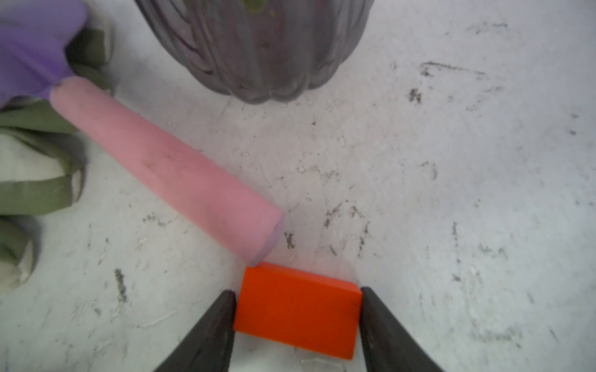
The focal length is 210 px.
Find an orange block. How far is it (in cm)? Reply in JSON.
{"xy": [299, 309], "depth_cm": 8.7}
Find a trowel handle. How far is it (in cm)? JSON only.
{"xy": [234, 214], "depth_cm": 8.0}
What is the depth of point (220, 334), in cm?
7.7
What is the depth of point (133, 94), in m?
0.113
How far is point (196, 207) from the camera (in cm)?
8.0
